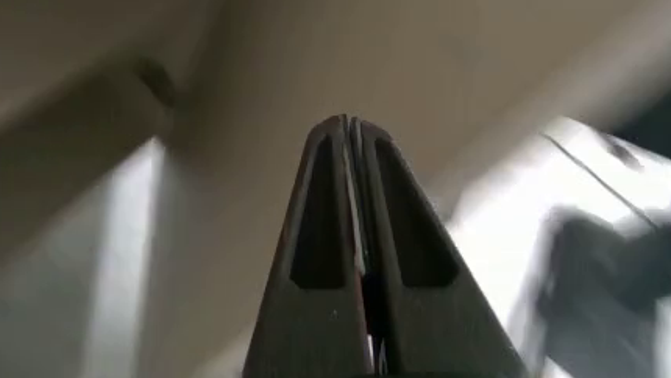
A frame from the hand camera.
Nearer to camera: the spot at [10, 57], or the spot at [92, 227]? That's the spot at [10, 57].
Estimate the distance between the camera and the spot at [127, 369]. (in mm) The camera is 688 mm from the spot at [127, 369].
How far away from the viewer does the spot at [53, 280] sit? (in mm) I'd say 692 mm.
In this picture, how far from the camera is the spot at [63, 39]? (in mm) Roughly 425 mm.
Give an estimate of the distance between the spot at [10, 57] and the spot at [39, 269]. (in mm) That's roughly 401 mm.
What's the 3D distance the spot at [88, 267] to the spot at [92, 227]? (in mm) ~67 mm
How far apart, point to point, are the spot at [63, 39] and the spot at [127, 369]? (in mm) Just about 462 mm.
